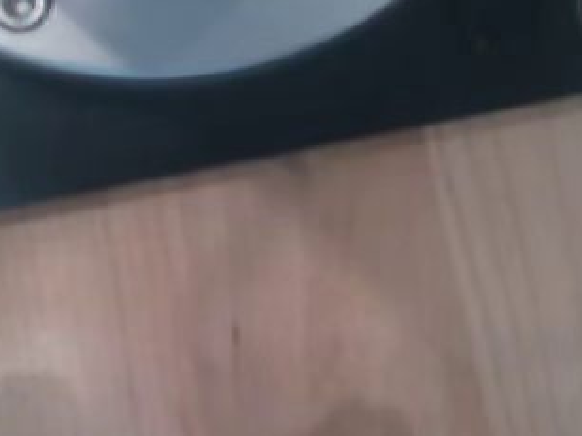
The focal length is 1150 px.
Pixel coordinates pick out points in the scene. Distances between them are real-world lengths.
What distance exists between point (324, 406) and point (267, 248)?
0.083 ft

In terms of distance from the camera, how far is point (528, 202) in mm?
177

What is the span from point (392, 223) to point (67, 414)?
0.06m

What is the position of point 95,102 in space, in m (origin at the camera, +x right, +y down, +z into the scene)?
(-0.027, -0.016, 0.159)

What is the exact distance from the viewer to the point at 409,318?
0.17 meters

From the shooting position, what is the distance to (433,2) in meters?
0.16

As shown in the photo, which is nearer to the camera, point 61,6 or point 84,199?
point 61,6

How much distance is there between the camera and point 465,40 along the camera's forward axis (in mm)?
161

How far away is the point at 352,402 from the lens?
174 millimetres

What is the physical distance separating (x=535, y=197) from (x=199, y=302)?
0.05m

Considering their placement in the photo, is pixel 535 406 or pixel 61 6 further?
pixel 535 406

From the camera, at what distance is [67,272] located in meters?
0.17

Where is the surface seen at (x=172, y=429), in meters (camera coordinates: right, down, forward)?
(-0.018, 0.031, 0.172)

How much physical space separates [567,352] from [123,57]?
0.262 ft

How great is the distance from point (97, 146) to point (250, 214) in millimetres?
25

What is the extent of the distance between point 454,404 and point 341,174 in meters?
0.04

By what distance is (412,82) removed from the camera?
0.528ft

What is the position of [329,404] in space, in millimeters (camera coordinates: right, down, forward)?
(6, 28, 174)

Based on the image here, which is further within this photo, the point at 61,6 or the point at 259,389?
the point at 259,389

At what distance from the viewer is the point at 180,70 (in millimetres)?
155

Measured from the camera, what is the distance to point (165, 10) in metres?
0.14
